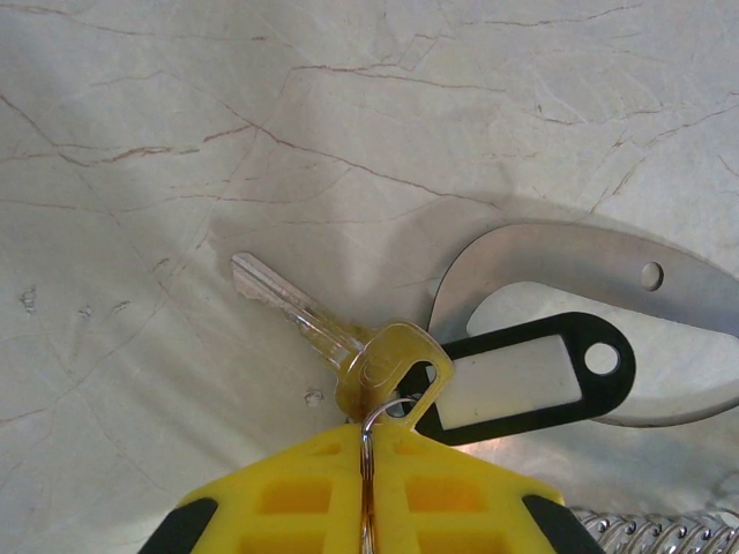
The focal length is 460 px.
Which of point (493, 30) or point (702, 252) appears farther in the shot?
point (702, 252)

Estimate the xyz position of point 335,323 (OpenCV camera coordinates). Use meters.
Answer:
(-0.006, 0.010, 0.101)

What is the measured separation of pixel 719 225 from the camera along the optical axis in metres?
0.129

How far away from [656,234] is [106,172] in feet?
0.444

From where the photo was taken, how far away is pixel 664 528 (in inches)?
5.29

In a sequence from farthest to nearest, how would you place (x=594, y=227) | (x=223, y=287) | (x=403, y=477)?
1. (x=594, y=227)
2. (x=223, y=287)
3. (x=403, y=477)

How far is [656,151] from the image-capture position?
4.72 inches

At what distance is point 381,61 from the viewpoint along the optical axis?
98 millimetres

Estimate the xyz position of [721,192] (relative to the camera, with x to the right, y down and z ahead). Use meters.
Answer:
(0.101, -0.025, 0.127)

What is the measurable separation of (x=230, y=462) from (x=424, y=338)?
0.051 metres

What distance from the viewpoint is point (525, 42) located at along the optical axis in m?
0.106

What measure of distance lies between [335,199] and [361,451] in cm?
5.2

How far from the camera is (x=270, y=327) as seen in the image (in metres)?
0.099

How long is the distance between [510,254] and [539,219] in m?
0.012

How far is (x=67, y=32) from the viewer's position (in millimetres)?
83

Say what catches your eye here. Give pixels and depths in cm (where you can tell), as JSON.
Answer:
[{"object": "keyring", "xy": [520, 379]}, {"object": "table", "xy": [346, 114], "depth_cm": 9.8}, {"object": "keys", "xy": [387, 360], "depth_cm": 9.6}]

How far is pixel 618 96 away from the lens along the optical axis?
4.52 inches
